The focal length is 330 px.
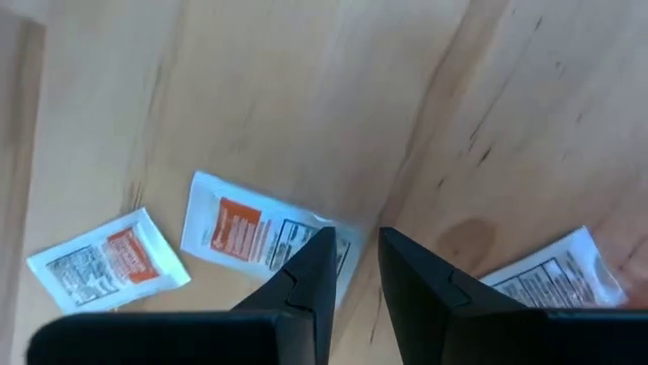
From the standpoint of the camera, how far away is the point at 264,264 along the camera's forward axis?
129 millimetres

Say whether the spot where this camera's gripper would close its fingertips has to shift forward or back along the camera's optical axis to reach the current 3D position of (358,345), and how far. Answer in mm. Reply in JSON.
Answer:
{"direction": "forward", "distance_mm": 24}

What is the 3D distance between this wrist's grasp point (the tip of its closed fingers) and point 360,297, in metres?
0.032

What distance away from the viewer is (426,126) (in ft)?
0.358

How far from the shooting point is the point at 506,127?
106mm

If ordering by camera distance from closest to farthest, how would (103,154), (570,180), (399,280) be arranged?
(399,280) → (570,180) → (103,154)

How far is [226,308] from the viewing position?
141 mm

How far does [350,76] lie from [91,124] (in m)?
0.101

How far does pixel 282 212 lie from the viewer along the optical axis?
12.3 centimetres

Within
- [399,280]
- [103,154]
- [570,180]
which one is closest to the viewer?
[399,280]

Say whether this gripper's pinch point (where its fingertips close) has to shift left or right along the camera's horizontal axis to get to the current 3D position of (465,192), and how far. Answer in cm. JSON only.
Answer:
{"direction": "right", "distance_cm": 3.6}

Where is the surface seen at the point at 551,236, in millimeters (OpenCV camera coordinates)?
(77, 18, 112)

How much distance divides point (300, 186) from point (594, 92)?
0.321 ft

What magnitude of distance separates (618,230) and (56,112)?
20.8 cm

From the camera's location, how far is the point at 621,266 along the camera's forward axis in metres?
0.111

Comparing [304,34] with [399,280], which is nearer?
[399,280]

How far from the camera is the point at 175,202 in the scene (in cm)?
12.8

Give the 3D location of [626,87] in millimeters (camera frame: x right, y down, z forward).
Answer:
(88, -28, 96)

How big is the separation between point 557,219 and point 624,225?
0.82 inches

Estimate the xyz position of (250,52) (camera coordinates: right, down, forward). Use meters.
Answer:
(-0.027, -0.044, 0.111)

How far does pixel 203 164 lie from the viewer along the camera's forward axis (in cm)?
12.3

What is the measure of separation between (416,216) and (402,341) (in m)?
0.046

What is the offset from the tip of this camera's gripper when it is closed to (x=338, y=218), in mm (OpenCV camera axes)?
(-7, -5, 12)

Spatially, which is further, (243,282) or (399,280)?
(243,282)

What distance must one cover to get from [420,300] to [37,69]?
155 millimetres

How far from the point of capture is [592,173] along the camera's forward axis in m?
0.105

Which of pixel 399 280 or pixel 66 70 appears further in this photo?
pixel 66 70
